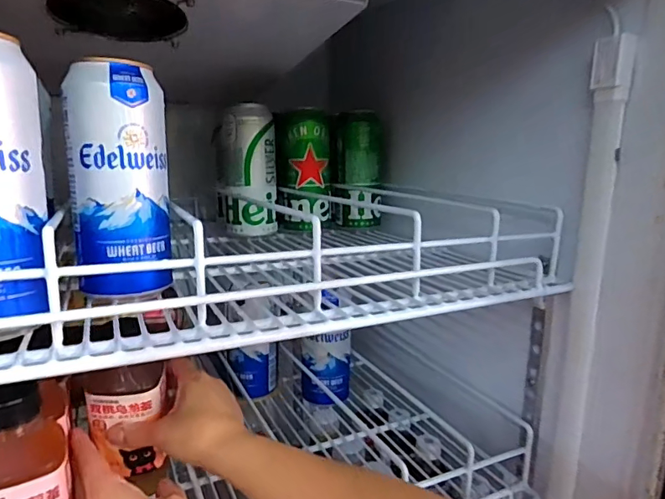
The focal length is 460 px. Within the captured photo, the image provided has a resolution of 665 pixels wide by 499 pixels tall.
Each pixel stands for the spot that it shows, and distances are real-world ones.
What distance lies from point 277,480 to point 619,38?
42.5 centimetres

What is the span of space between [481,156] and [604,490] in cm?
36.4

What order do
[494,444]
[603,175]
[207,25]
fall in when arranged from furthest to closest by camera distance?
1. [207,25]
2. [494,444]
3. [603,175]

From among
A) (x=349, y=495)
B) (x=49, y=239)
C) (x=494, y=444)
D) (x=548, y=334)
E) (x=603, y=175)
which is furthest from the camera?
(x=494, y=444)

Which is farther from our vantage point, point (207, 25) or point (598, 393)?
point (207, 25)

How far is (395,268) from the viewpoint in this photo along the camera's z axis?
375 millimetres

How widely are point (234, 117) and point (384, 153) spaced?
0.260 m

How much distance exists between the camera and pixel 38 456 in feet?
0.972

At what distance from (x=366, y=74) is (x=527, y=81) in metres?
0.298

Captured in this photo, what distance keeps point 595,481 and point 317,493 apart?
0.918 feet

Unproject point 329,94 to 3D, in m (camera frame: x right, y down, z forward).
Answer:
(-0.005, -0.266, 0.794)

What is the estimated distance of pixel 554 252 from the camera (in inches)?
17.00

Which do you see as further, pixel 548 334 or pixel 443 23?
pixel 443 23

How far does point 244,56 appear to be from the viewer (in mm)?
627

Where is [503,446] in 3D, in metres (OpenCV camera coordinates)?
(0.191, 0.220, 0.519)

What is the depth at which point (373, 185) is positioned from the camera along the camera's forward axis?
0.641m

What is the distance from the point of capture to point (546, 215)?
435mm

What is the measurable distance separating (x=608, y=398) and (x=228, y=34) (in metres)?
0.601

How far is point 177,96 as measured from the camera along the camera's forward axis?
683 mm

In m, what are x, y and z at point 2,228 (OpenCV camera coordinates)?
(-0.179, -0.012, 0.253)

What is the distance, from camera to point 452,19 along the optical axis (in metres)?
0.563

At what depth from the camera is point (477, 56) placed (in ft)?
1.762

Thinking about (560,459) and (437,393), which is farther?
(437,393)
